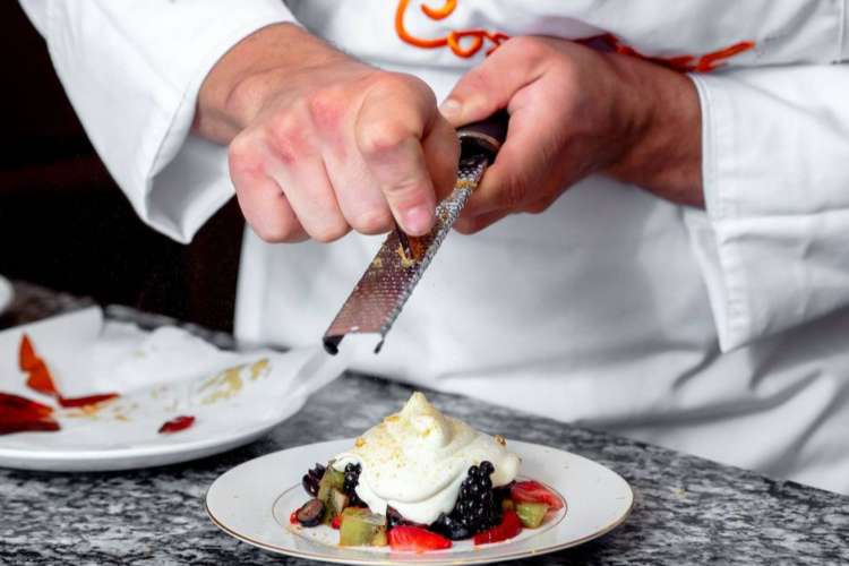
**Question:** the camera and pixel column 447, row 277 more than 70 centimetres apart? Return a boolean.
**Answer:** true

**Question:** Tell me the distance between the dessert near column 423, row 485 and the microplane grater near column 396, row 255.
**Answer:** about 12 centimetres

**Question:** 300 centimetres — is the sliced strawberry near column 416, row 539 closer than that to the camera? Return a boolean.
**Answer:** true

**Question:** What is the Euclidean distance between the sliced strawberry near column 416, row 539 and pixel column 447, row 277?
**Answer:** about 41 centimetres

**Question:** depth of the microplane grater near column 396, row 255
**Answer:** about 109 centimetres

**Question:** Pixel column 318, row 363 or the dessert near column 423, row 485: which one is nearer the camera?
**Answer:** the dessert near column 423, row 485

**Question:** Please tell me the depth of the dessert plate near column 281, row 494 as seen from the camera.
**Answer:** about 115 centimetres

**Question:** How far from the camera would you say pixel column 748, row 389 is?
**Answer:** about 146 centimetres

